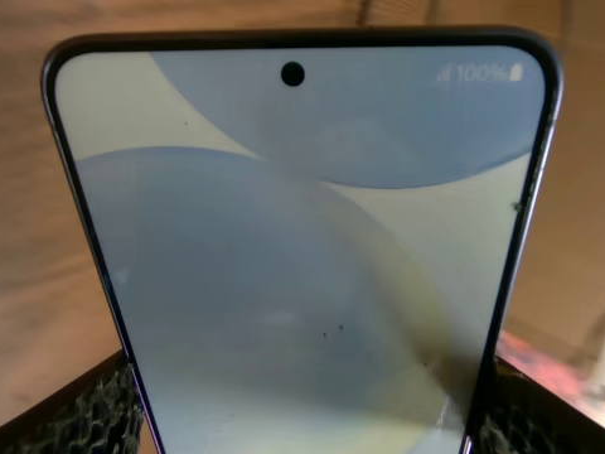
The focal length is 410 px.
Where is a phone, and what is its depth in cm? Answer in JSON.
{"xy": [305, 164], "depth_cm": 6.4}
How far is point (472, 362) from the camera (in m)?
0.081
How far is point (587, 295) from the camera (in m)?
0.844
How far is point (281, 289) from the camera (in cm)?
7.6
